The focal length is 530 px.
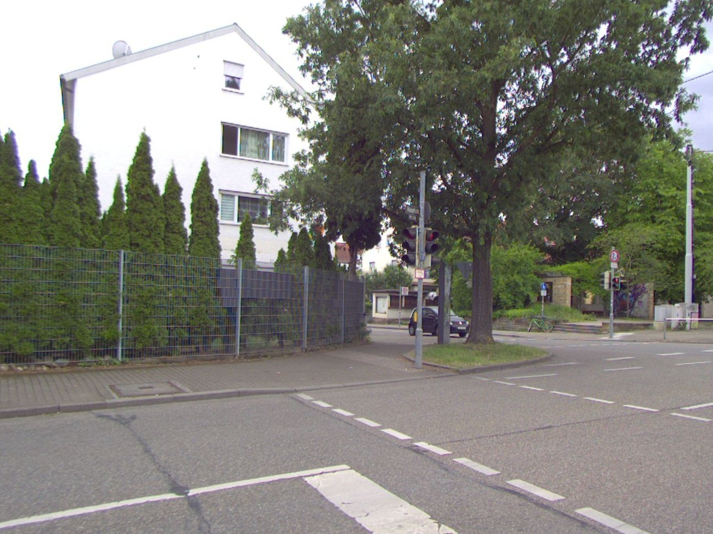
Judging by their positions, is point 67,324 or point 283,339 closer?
point 67,324

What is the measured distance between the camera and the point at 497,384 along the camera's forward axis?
933 centimetres

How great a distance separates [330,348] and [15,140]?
323 inches

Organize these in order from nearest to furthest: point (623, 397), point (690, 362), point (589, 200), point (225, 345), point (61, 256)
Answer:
1. point (623, 397)
2. point (61, 256)
3. point (225, 345)
4. point (690, 362)
5. point (589, 200)

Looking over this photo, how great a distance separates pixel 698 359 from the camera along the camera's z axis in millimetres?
13699

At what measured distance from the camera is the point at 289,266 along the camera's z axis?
46.3 ft

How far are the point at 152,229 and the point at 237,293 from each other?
2.20 metres

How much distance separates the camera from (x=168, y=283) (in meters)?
10.9

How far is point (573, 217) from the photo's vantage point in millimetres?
44004

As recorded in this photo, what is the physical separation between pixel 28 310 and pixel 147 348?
2.36 m

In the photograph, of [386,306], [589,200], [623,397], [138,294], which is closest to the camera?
[623,397]

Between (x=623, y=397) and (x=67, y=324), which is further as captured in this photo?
(x=67, y=324)

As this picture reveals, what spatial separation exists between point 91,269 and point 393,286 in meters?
38.3

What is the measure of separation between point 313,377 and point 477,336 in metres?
7.43

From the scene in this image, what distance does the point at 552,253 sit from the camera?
4924 centimetres

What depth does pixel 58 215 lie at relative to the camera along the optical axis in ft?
31.7

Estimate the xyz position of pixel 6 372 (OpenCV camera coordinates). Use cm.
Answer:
(-560, 162, 841)

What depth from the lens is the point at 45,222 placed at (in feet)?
31.7

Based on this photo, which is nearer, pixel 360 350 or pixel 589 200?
pixel 360 350

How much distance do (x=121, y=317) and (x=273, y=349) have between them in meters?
3.76

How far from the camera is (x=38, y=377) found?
8076mm

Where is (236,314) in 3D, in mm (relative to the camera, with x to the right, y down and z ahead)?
(-2654, 1012, 11696)

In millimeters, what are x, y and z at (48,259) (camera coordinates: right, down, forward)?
(-5530, -117, 9530)
